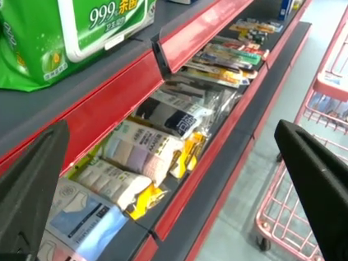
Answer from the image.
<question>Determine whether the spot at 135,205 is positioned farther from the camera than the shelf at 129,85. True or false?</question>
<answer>true</answer>
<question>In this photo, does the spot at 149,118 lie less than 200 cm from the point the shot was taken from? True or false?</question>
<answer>true</answer>
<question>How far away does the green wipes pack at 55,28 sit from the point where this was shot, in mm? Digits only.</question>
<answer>205</answer>
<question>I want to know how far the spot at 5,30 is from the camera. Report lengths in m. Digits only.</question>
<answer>0.195</answer>
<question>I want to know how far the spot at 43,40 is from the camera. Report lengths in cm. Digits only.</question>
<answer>20.2</answer>
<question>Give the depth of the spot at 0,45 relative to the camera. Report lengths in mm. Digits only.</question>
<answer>206</answer>
